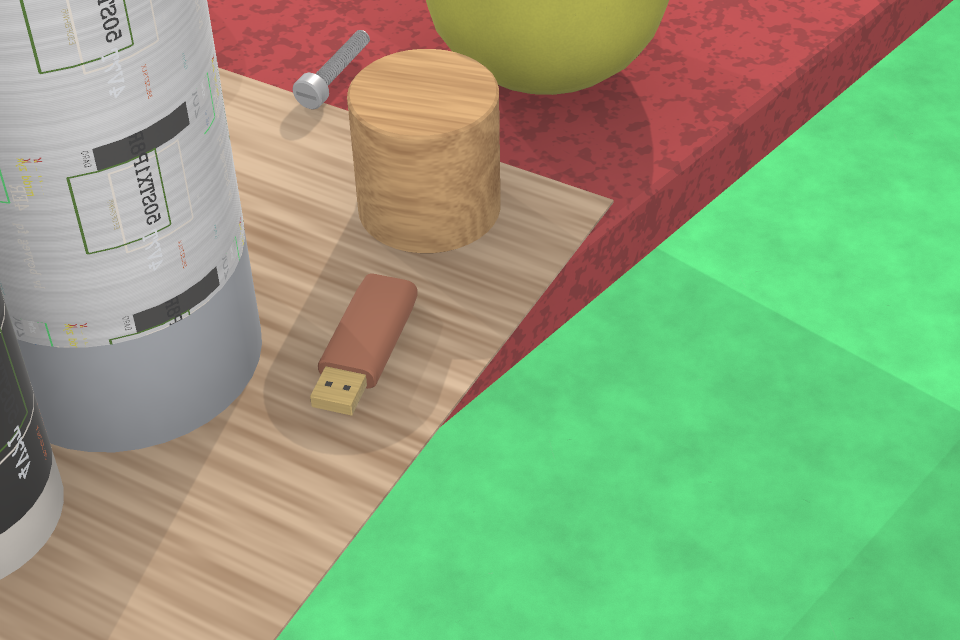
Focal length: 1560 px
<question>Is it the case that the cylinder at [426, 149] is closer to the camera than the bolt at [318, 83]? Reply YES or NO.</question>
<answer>YES</answer>
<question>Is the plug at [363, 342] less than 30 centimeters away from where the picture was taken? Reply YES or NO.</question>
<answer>NO</answer>
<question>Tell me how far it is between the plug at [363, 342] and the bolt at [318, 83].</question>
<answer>12.2 centimeters</answer>
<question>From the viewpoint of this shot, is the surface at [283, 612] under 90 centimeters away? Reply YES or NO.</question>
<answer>YES</answer>
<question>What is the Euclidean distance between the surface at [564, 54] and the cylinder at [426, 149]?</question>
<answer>7.2 centimeters</answer>
